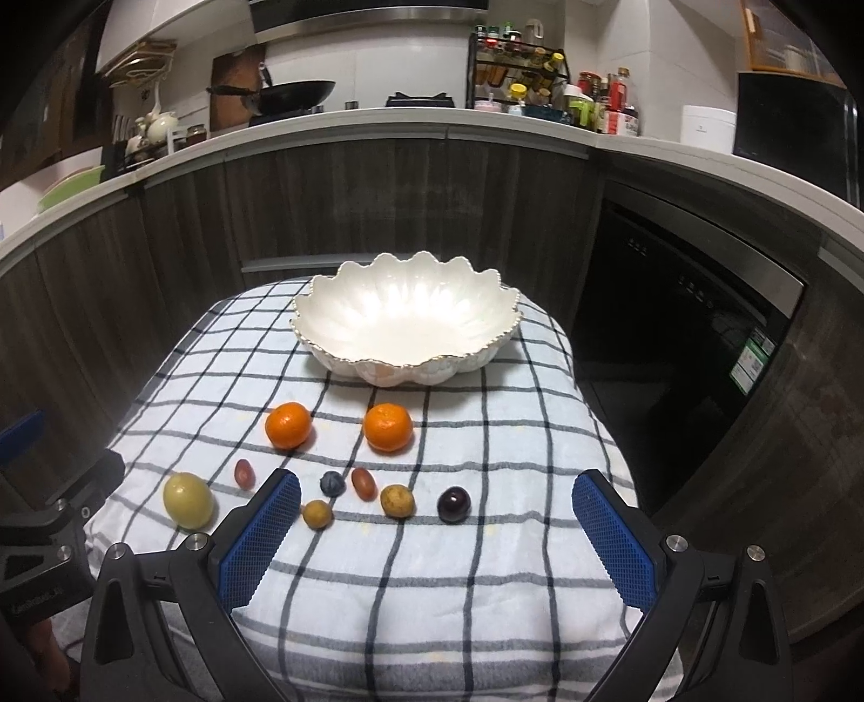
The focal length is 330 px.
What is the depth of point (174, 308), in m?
0.887
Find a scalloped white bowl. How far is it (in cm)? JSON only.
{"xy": [324, 323], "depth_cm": 42.5}
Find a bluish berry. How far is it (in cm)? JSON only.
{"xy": [332, 484], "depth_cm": 25.3}
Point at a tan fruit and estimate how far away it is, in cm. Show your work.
Location: (397, 500)
Endpoints: (381, 506), (414, 498)
Apparent span = sqrt((414 - 381)**2 + (506 - 498)**2) = 34 px
Real span ~ 2.6 cm
Distance = focal length * real span / apparent span = 330 * 2.6 / 34 = 25.2 cm
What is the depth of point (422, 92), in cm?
93.6
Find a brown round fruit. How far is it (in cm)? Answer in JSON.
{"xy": [317, 513], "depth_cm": 22.6}
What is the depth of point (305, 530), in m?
0.228
